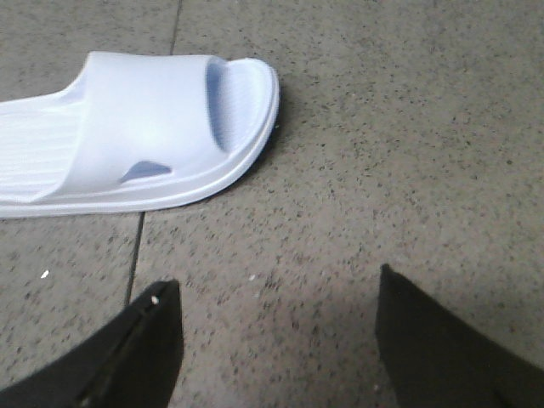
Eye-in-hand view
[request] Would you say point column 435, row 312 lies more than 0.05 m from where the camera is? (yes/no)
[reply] Yes.
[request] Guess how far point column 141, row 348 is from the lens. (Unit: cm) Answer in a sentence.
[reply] From the viewpoint of this photo, point column 141, row 348 is 8.7 cm away.
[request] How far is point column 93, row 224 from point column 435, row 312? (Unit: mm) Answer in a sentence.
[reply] From point column 93, row 224 to point column 435, row 312 it is 247 mm.
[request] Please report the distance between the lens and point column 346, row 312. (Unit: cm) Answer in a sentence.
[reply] The z-distance from the camera to point column 346, row 312 is 23.7 cm.
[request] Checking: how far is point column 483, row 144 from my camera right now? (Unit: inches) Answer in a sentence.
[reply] In this image, the depth of point column 483, row 144 is roughly 11.1 in.
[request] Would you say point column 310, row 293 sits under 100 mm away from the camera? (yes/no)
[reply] No.
